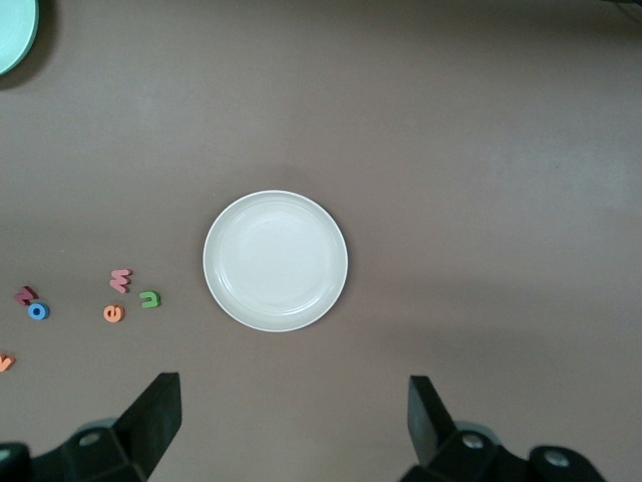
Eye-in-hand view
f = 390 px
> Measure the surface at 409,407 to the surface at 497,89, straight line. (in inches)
19.9 in
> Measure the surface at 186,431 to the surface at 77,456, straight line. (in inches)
22.7 in
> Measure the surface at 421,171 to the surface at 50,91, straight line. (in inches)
20.6 in
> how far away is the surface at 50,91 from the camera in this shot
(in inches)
20.8 in
